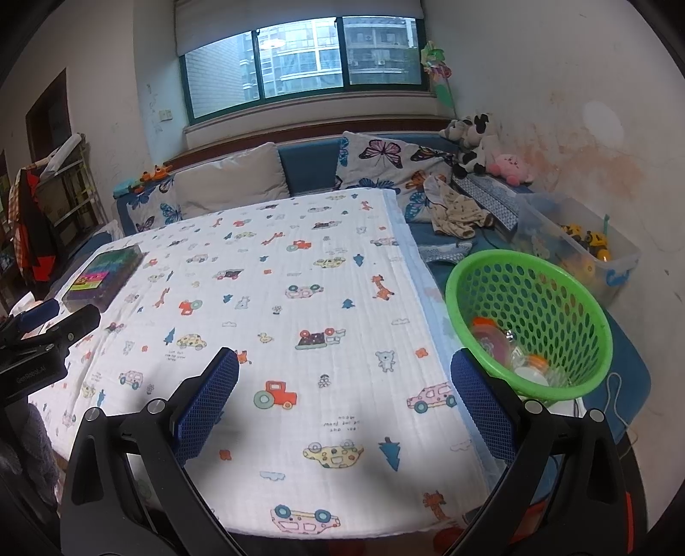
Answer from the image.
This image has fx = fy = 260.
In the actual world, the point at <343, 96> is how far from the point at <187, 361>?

The vector from the point at <343, 96> to the point at <187, 361> has a length of 201.4 cm.

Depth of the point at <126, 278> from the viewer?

The point at <126, 278> has a depth from the camera of 45.7 cm.

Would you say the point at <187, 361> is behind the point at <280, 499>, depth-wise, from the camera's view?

yes

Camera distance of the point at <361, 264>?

Along the camera's viewing axis, the point at <361, 264> is 40.2 cm out.

